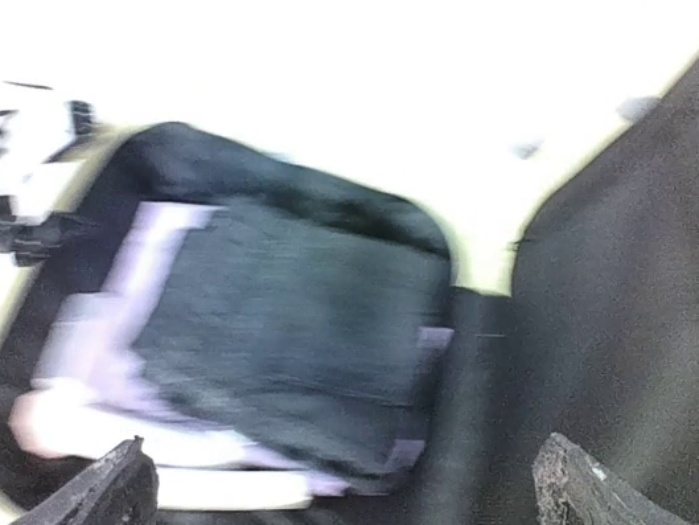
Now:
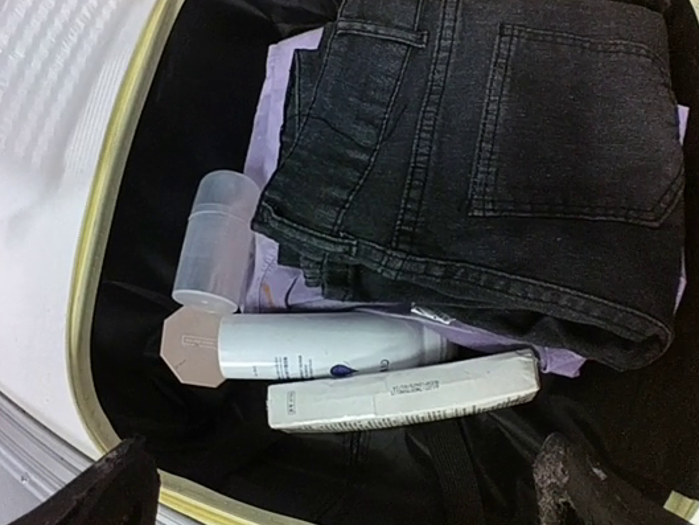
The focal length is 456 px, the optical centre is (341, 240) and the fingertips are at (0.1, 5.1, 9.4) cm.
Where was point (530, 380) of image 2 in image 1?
[305, 492]
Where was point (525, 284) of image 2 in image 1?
[307, 428]
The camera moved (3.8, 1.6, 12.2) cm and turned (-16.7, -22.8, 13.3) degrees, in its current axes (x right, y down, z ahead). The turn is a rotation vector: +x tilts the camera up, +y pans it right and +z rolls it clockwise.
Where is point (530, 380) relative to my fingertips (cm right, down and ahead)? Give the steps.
Match in image 1: (305, 492)
Lens distortion: too large to triangulate
Depth ≈ 23.3 cm
Right of the camera ≈ 10.7 cm
Down from the camera ≈ 7.8 cm
From the fingertips = (right, down, depth) - fingertips = (10.7, 7.8, 23.3) - (0.1, 5.1, 9.4) = (10.6, 2.7, 13.9) cm
Would the fingertips close on that exact spot? no
